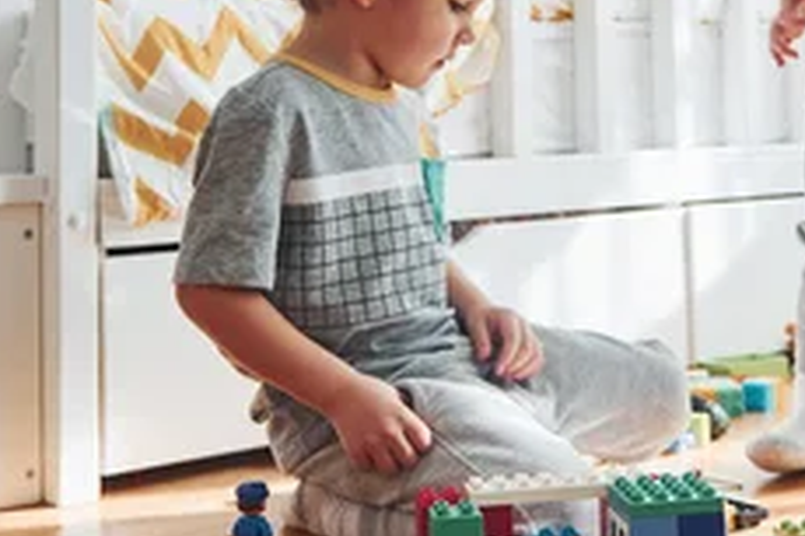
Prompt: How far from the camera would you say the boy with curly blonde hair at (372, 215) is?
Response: ~173 centimetres

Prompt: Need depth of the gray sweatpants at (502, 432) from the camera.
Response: ~161 centimetres

